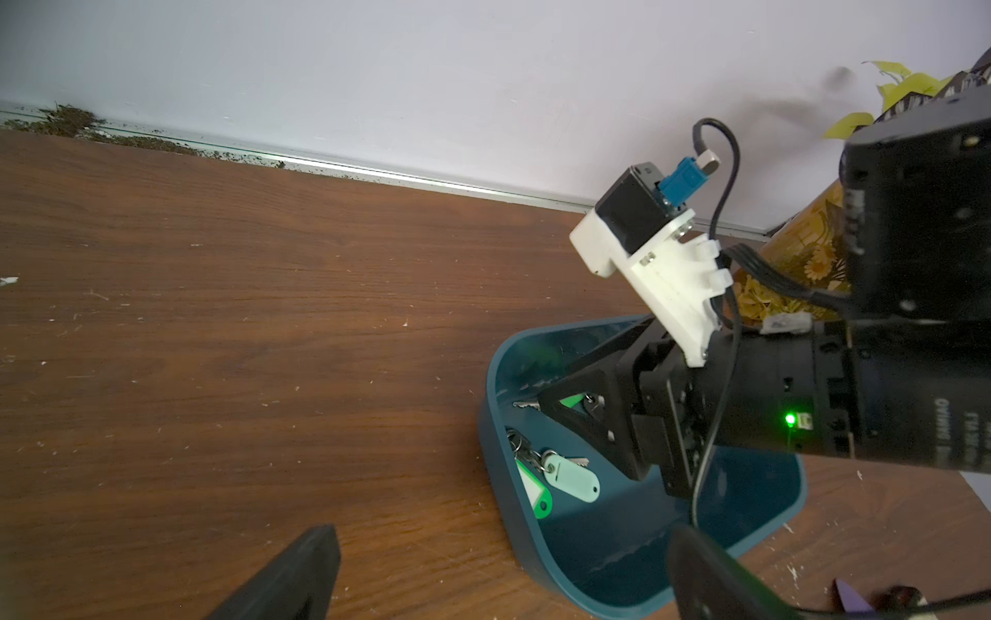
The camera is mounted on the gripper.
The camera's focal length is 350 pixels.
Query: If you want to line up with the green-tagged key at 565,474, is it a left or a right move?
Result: Right.
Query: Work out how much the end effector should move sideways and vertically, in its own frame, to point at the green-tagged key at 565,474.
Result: Go 5.3cm right and 12.1cm down.
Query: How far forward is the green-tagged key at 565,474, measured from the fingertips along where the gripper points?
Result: About 13.0cm along the axis.
